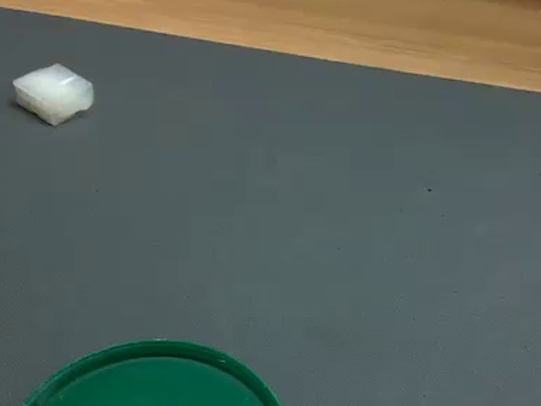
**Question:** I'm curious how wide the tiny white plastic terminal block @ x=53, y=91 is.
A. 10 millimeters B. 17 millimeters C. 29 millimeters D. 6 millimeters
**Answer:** C. 29 millimeters

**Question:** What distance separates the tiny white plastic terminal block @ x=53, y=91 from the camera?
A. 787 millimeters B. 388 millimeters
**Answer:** B. 388 millimeters

